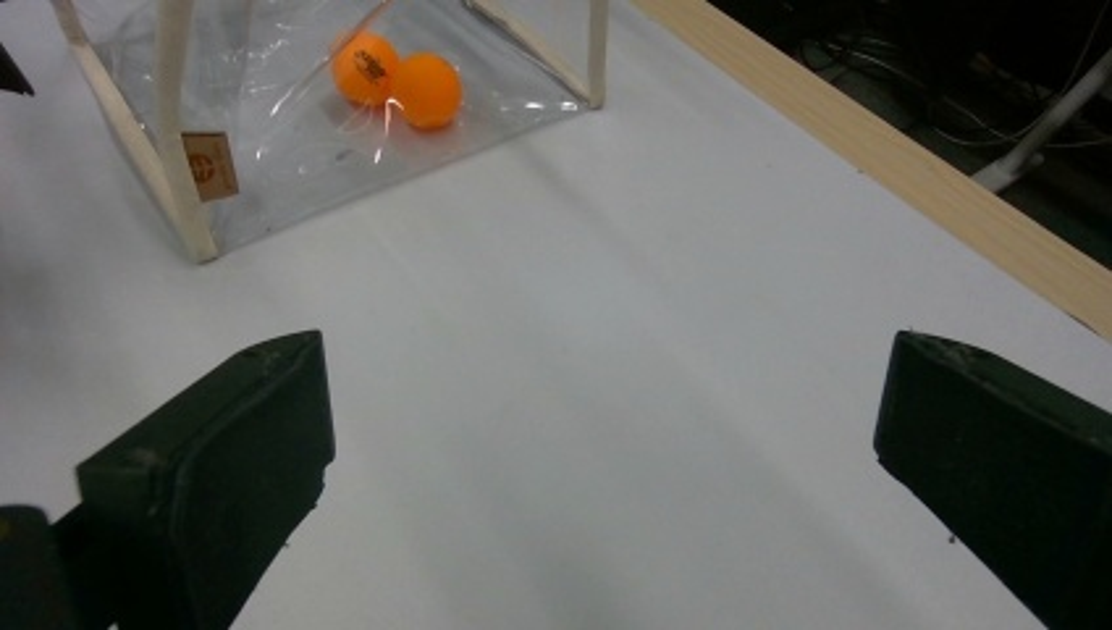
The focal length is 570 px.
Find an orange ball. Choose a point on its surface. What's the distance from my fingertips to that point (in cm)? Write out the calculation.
Where the fingertips would meet: at (600, 347), depth ~ 11.2 cm
Orange ball: at (426, 80), depth ~ 31.7 cm
Forward = object depth - fingertip depth = 31.7 - 11.2 = 20.5 cm
Right of the fingertips ~ -8.1 cm
Down from the fingertips ~ -13.7 cm
Total distance = sqrt(forward**2 + right**2 + down**2) = sqrt(20.5**2 + (-8.1)**2 + (-13.7)**2) = 26.0 cm
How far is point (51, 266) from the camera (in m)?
0.26
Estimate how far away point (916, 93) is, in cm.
154.0
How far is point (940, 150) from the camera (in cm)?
141.2
